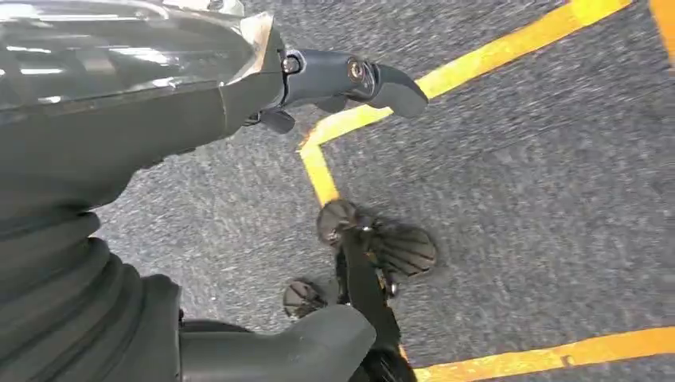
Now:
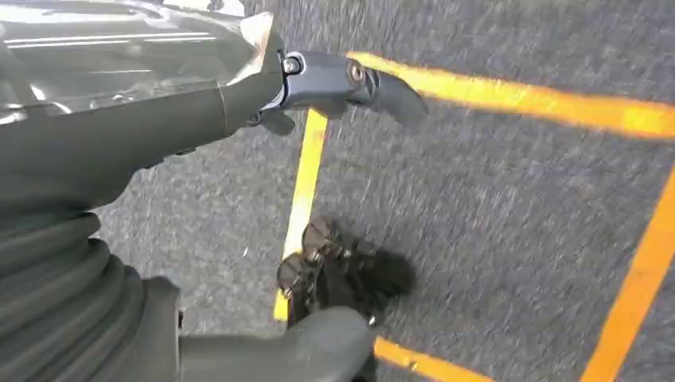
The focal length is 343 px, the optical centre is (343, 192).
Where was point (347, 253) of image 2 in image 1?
[365, 231]
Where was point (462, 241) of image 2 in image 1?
[480, 207]
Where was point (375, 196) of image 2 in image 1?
[387, 171]
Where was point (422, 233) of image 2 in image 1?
[438, 203]
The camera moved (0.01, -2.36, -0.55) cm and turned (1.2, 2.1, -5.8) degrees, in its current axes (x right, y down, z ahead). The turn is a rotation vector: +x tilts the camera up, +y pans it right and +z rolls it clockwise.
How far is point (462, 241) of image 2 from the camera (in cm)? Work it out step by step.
Match in image 1: (480, 207)
Lens distortion: small
Without the rotation = (480, 207) rotated by (-1.2, -2.1, 5.8) degrees = (463, 227)
Disparity in y = 227 - 241 = -14 px
Pixels from centre = 227 - 192 = 35 px
Depth = (focal length * move down - pixels from centre * move ahead) / disparity = (343 * (-2.36) - 35 * (-0.55)) / (-14) = (-809.48 - (-19.25)) / (-14) = -790.23 / (-14) = 56.4 cm
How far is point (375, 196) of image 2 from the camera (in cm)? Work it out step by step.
Match in image 1: (387, 171)
Lens distortion: small
Without the rotation = (387, 171) rotated by (-1.2, -2.1, 5.8) degrees = (376, 182)
Disparity in y = 182 - 196 = -14 px
Pixels from centre = 182 - 192 = -10 px
Depth = (focal length * move down - pixels from centre * move ahead) / disparity = (343 * (-2.36) - (-10) * (-0.55)) / (-14) = (-809.48 - 5.5) / (-14) = -814.98 / (-14) = 58.2 cm
